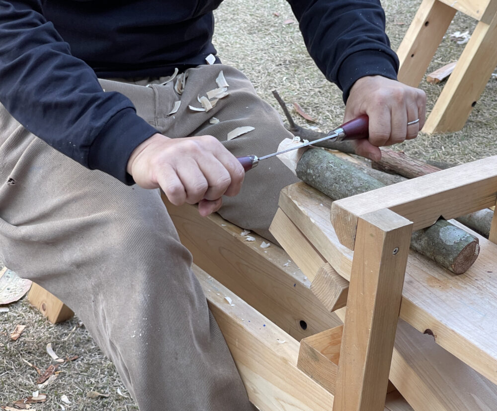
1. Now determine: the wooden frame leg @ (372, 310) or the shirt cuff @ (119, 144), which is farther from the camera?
shirt cuff
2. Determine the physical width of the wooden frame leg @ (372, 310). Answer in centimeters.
4.7
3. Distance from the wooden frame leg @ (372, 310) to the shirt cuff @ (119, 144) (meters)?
0.325
